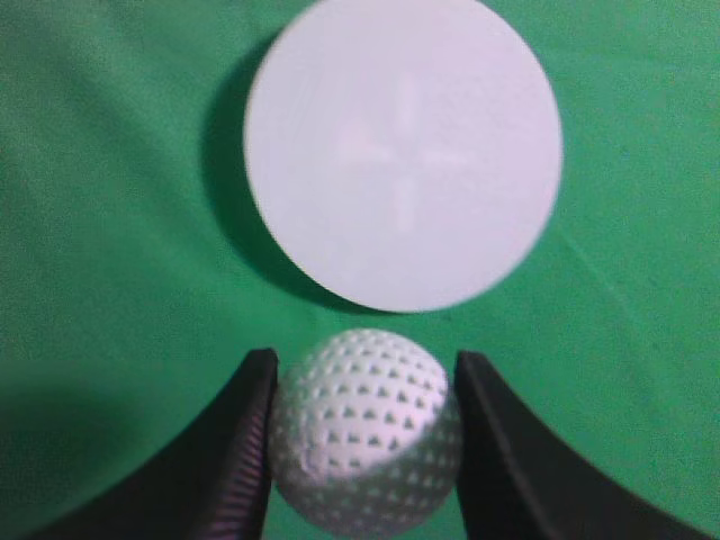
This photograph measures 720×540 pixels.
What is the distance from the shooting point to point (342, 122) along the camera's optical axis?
21.4cm

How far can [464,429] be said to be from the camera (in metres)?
0.101

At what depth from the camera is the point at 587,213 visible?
0.222 m

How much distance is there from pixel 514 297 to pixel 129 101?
177 mm

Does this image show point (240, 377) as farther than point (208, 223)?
No

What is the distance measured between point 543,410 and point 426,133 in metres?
0.123

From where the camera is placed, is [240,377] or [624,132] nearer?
[240,377]

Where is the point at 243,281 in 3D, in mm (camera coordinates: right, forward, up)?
(-49, 233, -13)

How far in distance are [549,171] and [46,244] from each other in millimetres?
209

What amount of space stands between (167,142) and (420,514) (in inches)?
7.28

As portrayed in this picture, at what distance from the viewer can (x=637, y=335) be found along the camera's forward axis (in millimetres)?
225

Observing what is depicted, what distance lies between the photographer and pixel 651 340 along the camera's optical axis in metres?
0.225

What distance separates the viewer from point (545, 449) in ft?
0.269

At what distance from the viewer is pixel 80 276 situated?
0.778 ft

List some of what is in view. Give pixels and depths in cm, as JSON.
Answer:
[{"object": "plate", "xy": [403, 151], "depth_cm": 21.6}]

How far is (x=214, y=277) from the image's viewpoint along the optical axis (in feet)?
0.767

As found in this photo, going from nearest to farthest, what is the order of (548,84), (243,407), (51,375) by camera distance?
1. (243,407)
2. (548,84)
3. (51,375)

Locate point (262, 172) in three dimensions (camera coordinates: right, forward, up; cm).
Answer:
(-3.8, 21.6, 3.1)
